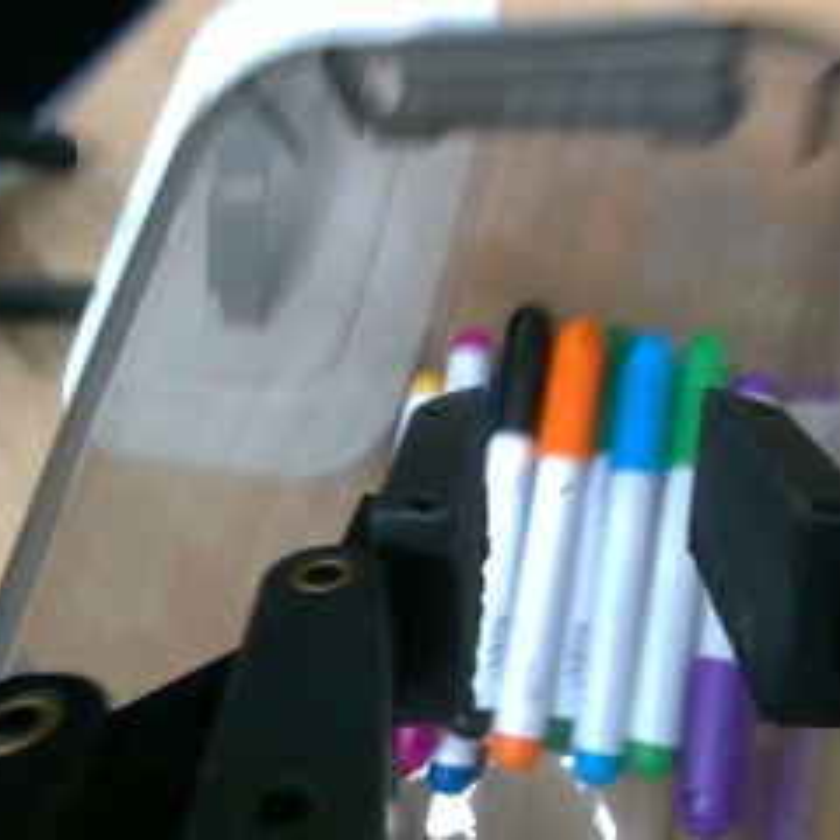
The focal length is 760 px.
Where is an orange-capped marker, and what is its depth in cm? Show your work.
Location: (575, 362)
Endpoints: (513, 769), (585, 320)
Apparent span = sqrt((585 - 513)**2 + (769 - 320)**2) = 455 px
Physical span ~ 13.7 cm
Distance = focal length * physical span / apparent span = 760 * 13.7 / 455 = 22.9 cm
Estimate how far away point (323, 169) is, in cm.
21.1
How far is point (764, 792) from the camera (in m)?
0.217
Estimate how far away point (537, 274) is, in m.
0.297
